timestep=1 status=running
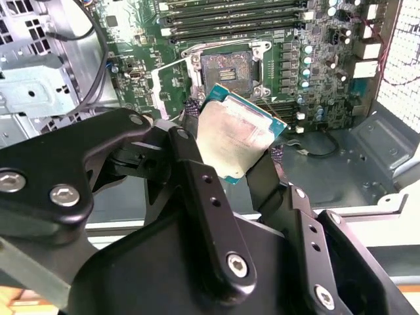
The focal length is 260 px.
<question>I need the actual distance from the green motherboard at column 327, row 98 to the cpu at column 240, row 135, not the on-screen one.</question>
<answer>About 0.235 metres</answer>
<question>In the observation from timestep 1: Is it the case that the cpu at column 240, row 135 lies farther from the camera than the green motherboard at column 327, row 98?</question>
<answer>No</answer>
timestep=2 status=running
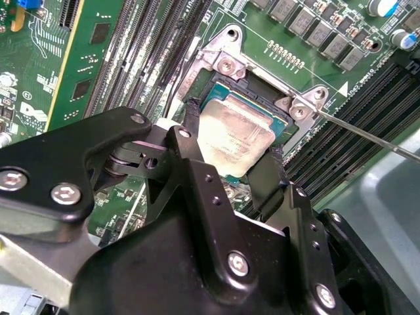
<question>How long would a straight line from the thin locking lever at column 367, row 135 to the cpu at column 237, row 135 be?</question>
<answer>About 0.061 metres</answer>
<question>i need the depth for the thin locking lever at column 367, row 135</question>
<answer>About 0.106 metres</answer>
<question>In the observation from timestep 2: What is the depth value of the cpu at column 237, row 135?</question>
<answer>About 0.141 metres</answer>
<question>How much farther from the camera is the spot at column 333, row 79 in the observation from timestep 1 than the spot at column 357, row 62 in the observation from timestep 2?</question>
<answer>0.184 metres</answer>
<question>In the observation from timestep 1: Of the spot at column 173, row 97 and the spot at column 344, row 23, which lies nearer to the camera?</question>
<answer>The spot at column 344, row 23</answer>
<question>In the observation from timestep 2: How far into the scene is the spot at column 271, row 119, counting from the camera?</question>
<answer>About 0.140 metres</answer>
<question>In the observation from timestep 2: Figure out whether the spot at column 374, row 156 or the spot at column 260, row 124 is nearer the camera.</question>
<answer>The spot at column 260, row 124</answer>
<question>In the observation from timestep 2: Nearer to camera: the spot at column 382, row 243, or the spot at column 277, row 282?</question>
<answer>The spot at column 277, row 282</answer>
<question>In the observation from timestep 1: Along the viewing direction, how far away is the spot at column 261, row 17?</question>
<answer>About 0.275 metres</answer>
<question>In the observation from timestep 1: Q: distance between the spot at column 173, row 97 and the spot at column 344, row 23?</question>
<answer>About 0.209 metres</answer>
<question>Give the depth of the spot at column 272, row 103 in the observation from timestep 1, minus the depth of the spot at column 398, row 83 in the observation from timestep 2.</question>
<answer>0.202 metres</answer>
